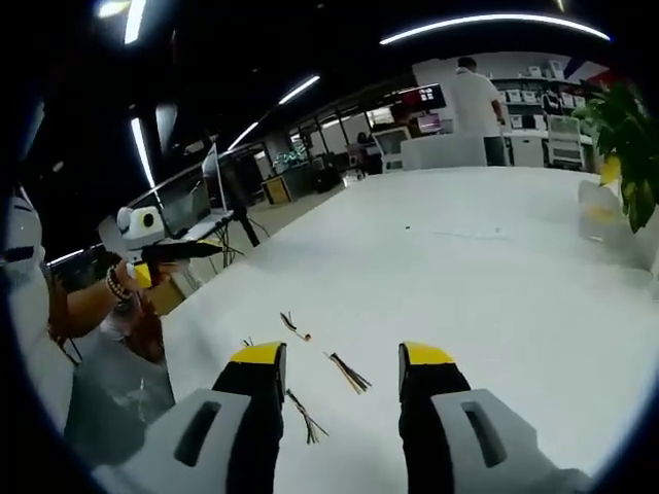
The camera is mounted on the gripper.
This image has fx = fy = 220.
which is nearer, the surface at column 275, row 162 or the surface at column 493, row 115
the surface at column 493, row 115
which is nearer, the surface at column 189, row 371 or the surface at column 261, row 190
the surface at column 189, row 371
which is nearer, the surface at column 499, row 263 or the surface at column 422, row 169
the surface at column 499, row 263
I'd like to know the distance between the surface at column 493, row 115 and the surface at column 189, row 371.
2927 millimetres
